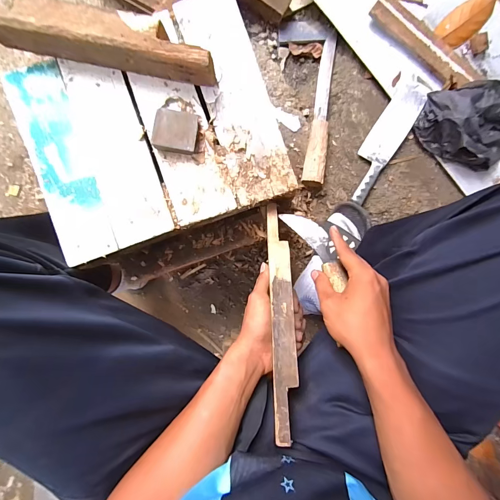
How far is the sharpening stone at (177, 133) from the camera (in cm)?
40.7
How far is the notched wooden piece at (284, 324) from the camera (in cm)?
39.4
